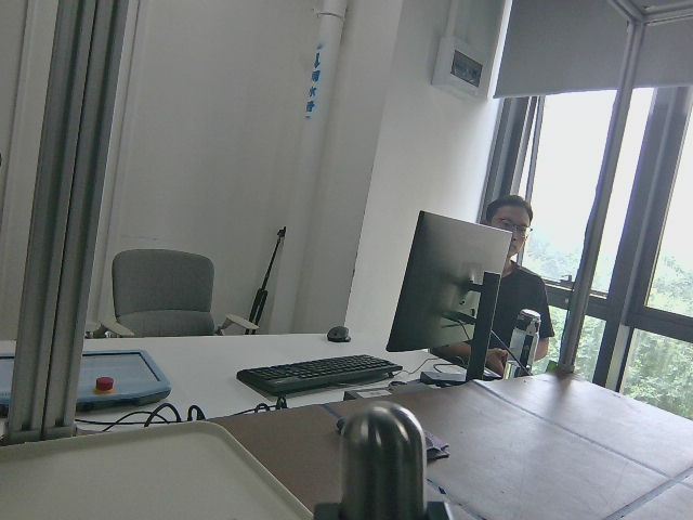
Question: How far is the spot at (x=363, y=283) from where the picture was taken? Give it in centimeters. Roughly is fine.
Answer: 260

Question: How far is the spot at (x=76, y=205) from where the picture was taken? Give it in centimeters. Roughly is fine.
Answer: 53

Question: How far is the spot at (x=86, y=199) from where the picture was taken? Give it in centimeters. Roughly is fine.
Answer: 54

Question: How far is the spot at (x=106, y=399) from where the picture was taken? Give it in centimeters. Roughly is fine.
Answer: 89

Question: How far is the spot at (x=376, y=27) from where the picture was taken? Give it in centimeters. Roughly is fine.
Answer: 253

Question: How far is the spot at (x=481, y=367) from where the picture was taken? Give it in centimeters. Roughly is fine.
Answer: 126

